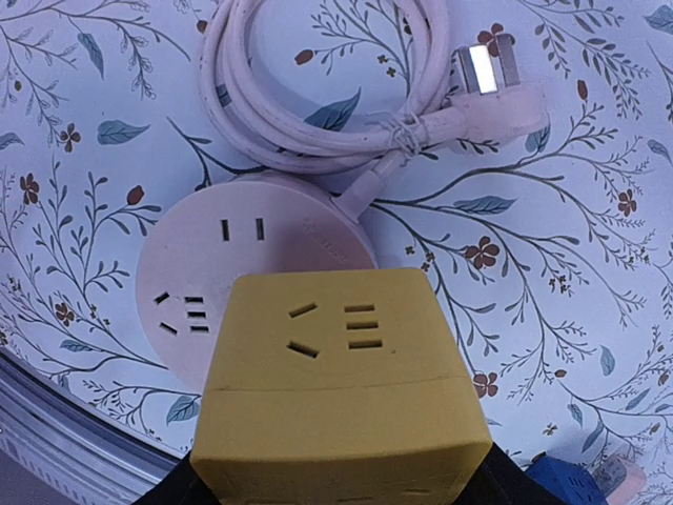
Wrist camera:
(1) Would the yellow block at (342, 389) be farther from the viewpoint than the disc at (215, 268)?
Solution: No.
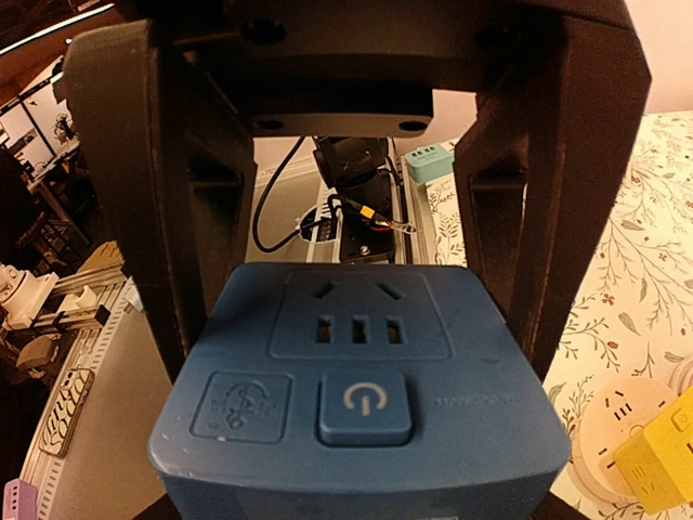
(2) Would the white round socket at (616, 434) be farther from the viewpoint than the spot at (272, 335)?
Solution: Yes.
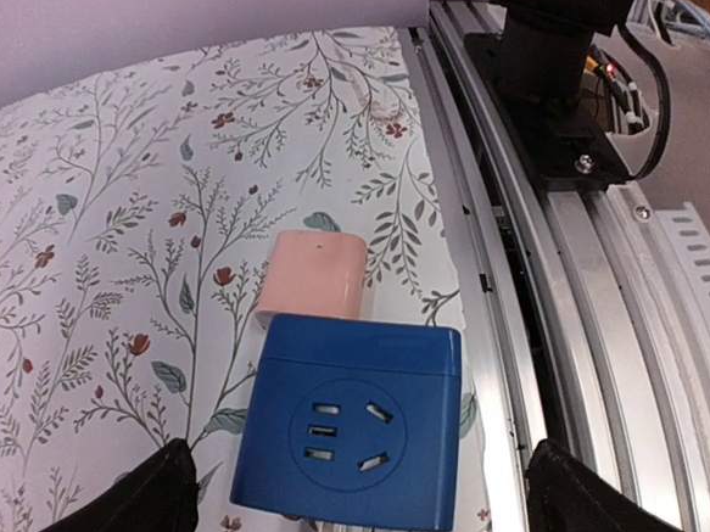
(3) Would the blue socket cube at (346, 426) be farther from the viewpoint than the pink plug at (317, 275)?
Solution: No.
